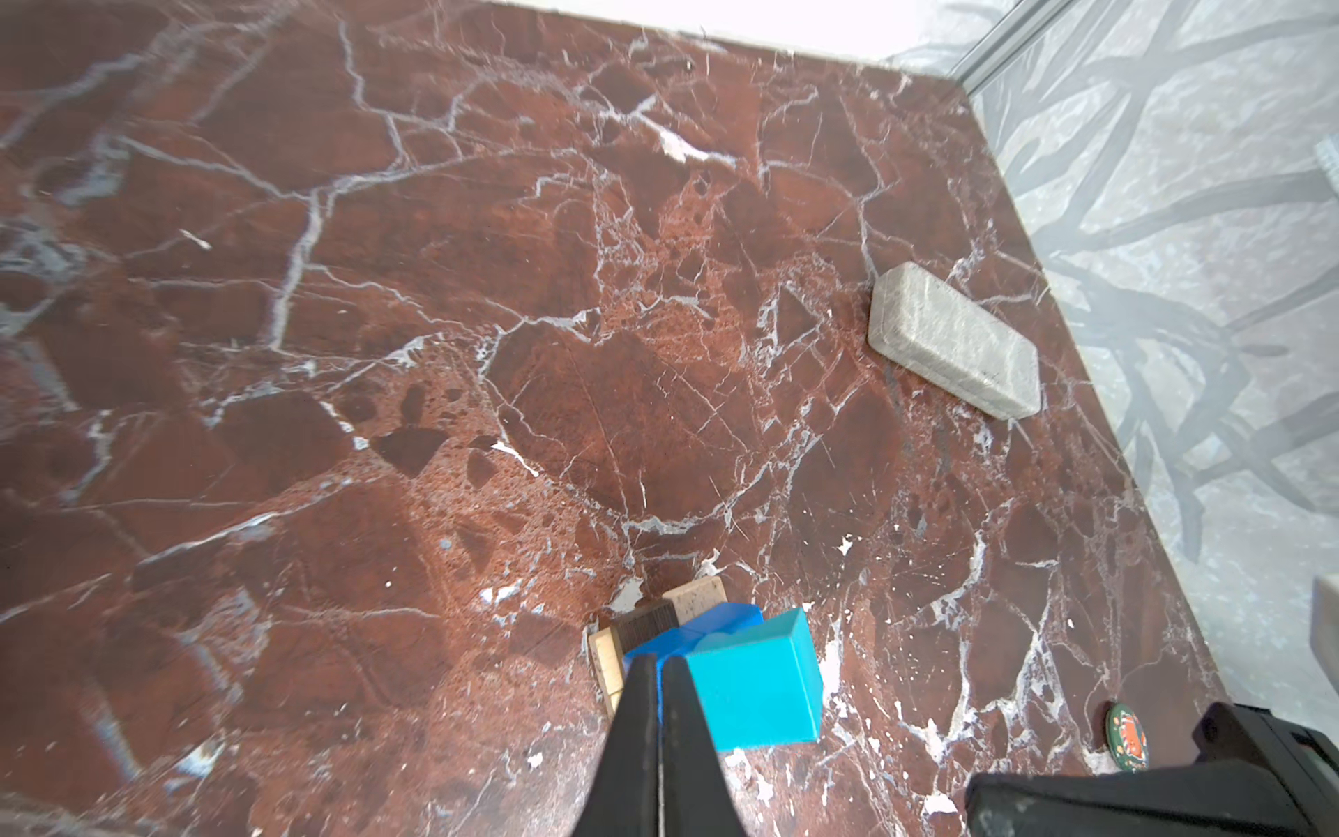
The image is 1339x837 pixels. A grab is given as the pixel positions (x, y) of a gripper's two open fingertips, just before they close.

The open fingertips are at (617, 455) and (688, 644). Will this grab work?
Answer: No

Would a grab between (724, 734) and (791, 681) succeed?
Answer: No

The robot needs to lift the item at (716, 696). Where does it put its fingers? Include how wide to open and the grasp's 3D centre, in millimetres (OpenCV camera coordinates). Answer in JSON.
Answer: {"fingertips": [[726, 565], [790, 769]], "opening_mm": 72, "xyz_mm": [34, 88, 178]}

